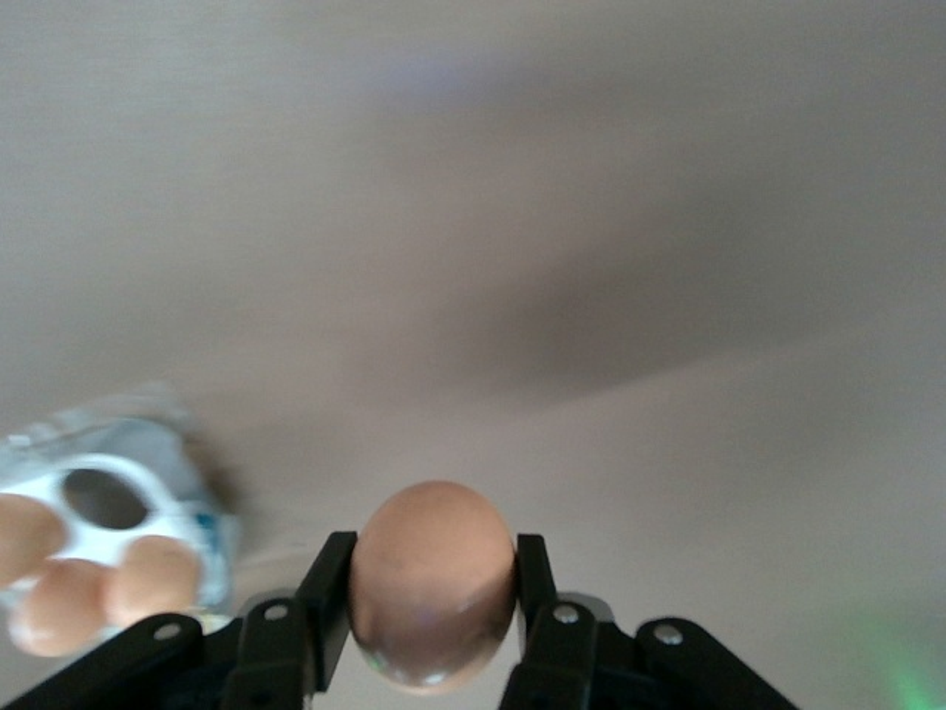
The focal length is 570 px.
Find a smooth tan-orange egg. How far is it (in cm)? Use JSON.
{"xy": [31, 528], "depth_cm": 25.2}
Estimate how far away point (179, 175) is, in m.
0.226
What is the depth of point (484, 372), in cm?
27.3
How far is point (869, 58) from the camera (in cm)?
21.7
